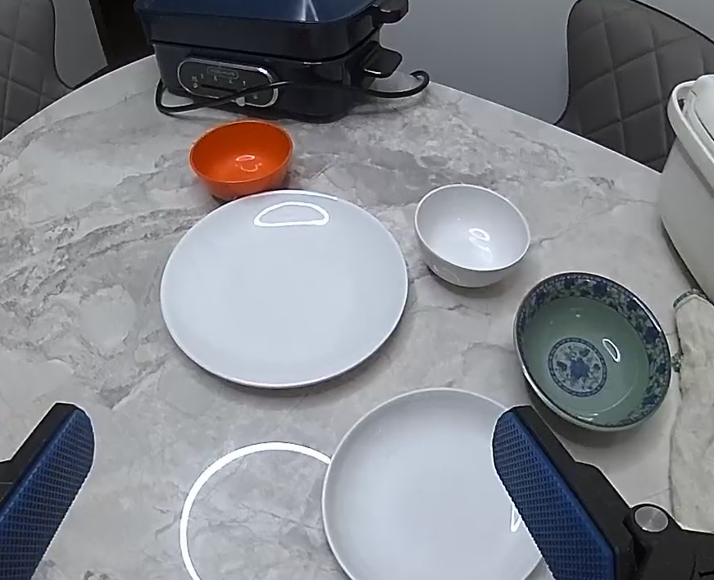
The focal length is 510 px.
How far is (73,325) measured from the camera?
469 mm

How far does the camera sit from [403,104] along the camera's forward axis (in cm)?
71.2

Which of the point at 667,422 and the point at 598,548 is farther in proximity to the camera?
the point at 667,422

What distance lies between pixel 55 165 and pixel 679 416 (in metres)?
0.836

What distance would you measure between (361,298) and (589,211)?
0.314 meters

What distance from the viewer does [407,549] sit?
0.348 m

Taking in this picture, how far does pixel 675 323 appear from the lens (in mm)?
467

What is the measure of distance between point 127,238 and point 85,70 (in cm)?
198.6

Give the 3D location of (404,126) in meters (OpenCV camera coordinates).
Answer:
(0.069, -0.225, 0.677)

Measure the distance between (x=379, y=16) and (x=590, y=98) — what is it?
1.722 feet

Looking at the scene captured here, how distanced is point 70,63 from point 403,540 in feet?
7.744

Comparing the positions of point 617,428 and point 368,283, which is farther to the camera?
point 368,283

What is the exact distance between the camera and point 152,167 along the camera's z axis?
0.623 m

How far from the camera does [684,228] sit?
1.518 ft

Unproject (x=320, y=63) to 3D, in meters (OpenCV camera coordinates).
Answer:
(-0.041, -0.287, 0.599)

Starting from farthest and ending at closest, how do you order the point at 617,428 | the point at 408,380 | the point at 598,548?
the point at 408,380, the point at 617,428, the point at 598,548

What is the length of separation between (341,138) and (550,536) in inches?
24.40

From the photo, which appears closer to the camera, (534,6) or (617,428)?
(617,428)

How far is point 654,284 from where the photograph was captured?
0.505m

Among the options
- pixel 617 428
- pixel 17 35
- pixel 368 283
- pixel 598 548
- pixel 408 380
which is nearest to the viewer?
pixel 598 548

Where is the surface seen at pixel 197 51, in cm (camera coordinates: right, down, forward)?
(-22.0, -34.3, 64.3)

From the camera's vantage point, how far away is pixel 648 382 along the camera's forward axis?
38.8cm

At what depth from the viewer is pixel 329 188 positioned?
595mm
